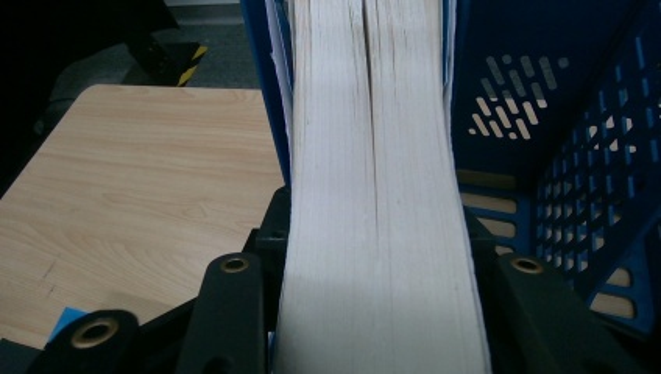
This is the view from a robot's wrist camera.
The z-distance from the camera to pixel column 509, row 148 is 292 millimeters.
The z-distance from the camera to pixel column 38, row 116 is 1416 millimeters.
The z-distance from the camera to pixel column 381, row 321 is 65 millimeters.
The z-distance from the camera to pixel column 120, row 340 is 55 millimeters.
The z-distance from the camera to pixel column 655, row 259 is 254 millimeters.
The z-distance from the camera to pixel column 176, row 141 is 438 millimeters.
